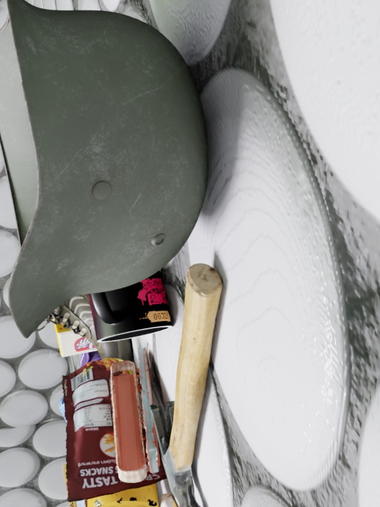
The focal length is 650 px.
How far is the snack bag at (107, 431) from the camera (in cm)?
84.5
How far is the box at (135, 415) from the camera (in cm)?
80.2
